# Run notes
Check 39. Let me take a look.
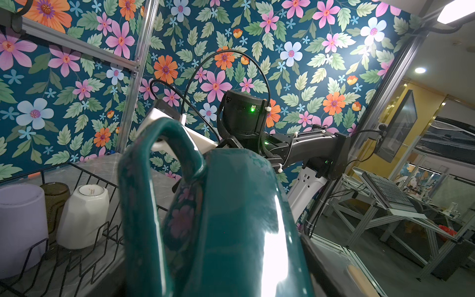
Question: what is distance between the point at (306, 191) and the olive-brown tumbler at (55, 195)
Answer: ~60.2 cm.

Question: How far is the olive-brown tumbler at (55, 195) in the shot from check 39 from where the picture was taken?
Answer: ~36.4 cm.

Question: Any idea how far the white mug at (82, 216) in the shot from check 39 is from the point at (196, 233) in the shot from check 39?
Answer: ~41.4 cm.

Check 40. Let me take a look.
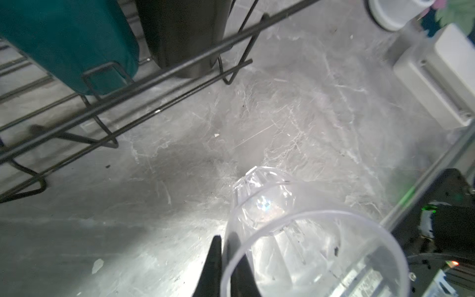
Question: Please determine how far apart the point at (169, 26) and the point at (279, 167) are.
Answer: ~18.3 cm.

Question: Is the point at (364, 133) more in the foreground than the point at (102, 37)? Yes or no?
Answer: No.

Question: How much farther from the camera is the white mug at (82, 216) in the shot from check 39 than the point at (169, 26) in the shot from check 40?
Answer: 21.6 cm.

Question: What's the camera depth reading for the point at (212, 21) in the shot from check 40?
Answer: ~12.8 cm.

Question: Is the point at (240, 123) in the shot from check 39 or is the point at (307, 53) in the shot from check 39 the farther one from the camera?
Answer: The point at (307, 53) in the shot from check 39.

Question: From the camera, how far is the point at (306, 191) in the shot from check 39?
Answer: ~45.4 cm.

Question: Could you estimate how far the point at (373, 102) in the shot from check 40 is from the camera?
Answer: ~26.7 cm.

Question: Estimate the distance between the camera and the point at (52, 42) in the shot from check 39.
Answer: ~42.8 cm.

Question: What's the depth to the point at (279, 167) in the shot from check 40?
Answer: ~21.9 cm.

